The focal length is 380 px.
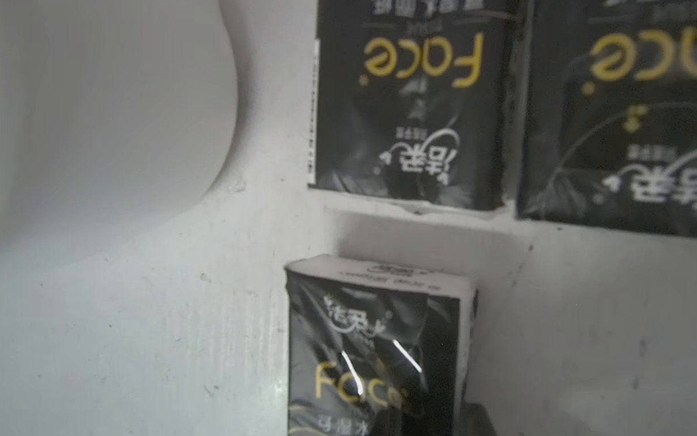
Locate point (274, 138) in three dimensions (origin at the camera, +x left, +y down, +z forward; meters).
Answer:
(0.022, -0.023, 0.122)

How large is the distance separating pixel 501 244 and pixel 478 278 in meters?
0.010

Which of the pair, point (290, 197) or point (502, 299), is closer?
point (502, 299)

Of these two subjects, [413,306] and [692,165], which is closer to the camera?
[692,165]

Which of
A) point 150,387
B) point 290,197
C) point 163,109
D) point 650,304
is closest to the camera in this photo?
point 650,304

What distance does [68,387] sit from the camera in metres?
0.196

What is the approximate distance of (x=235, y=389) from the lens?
0.469 feet

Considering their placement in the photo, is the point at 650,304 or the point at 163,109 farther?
the point at 163,109

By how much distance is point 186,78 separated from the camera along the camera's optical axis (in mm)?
105

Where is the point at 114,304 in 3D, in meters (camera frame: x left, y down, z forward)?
(0.095, 0.032, 0.172)

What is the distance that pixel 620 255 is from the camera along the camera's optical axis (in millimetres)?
81

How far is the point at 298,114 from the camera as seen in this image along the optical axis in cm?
11.7

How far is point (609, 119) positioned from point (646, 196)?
0.047 ft

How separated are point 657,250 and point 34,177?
0.419ft

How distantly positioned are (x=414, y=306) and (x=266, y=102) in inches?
2.92

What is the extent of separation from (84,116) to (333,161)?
5.1cm

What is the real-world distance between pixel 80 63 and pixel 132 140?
0.019m

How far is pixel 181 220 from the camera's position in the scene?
146mm

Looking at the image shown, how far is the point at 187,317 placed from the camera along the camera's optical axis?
0.151 m

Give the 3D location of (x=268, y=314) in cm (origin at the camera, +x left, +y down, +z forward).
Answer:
(2.5, 2.9, 13.2)

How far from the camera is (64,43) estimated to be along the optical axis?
7.8 cm

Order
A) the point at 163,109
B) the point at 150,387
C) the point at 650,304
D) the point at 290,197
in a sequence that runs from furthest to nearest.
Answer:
the point at 150,387, the point at 290,197, the point at 163,109, the point at 650,304

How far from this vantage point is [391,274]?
0.099m
